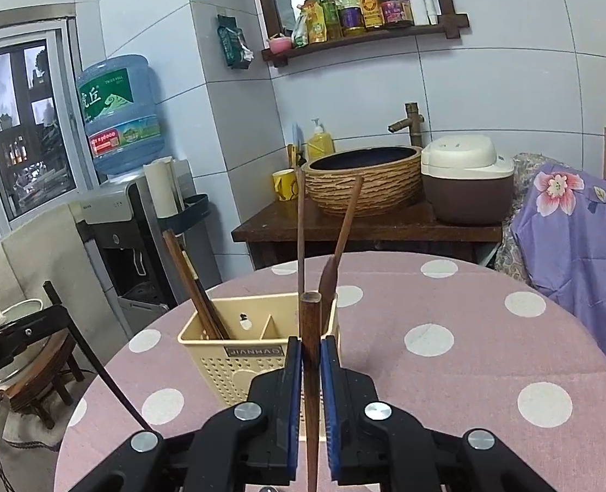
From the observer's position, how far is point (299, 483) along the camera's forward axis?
10.83 inches

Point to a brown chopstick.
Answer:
[311,400]

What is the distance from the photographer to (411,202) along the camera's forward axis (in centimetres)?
93.1

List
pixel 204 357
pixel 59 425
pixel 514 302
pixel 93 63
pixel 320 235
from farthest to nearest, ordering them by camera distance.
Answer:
1. pixel 93 63
2. pixel 320 235
3. pixel 59 425
4. pixel 514 302
5. pixel 204 357

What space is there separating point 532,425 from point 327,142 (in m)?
1.156

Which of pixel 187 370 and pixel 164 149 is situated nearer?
pixel 187 370

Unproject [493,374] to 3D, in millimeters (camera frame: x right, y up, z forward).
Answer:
(234, -156, 342)

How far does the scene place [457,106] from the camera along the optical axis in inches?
40.15

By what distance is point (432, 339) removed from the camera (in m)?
0.431

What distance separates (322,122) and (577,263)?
3.346 ft

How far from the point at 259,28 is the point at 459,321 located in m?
1.300

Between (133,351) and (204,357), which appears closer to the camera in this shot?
(204,357)

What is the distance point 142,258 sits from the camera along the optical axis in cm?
99.1

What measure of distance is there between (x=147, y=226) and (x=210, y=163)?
0.963ft

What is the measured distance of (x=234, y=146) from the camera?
1082mm

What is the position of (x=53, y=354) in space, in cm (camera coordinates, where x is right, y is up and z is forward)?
(-52.8, -22.0, 53.3)

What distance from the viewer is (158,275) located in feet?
3.269

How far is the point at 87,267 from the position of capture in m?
1.054
